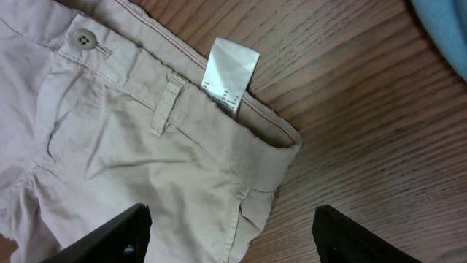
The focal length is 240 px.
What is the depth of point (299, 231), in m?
0.200
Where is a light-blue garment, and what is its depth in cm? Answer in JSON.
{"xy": [441, 13], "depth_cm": 11.7}
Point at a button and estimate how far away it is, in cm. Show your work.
Pixel: (83, 36)
Edges: (83, 28), (83, 49)
Span in the image = 49 − 28 = 21 px
Real span ≈ 1.6 cm
Depth = focal length × real span ÷ span in the image = 240 × 1.6 ÷ 21 = 18.3 cm
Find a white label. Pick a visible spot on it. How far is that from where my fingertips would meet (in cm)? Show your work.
Where the fingertips would meet: at (230, 217), depth ≈ 9.5 cm
White label: at (232, 61), depth ≈ 18.0 cm
Forward = object depth − fingertip depth = 18.0 − 9.5 = 8.5 cm
Right of the fingertips ≈ 0.1 cm
Down from the fingertips ≈ -8.7 cm
Straight-line distance = √(forward² + right² + down²) = √(8.5² + 0.1² + (-8.7)²) = 12.2 cm
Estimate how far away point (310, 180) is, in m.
0.185
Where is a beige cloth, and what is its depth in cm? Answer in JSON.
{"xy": [119, 139], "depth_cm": 21.0}
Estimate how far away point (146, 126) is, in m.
0.210
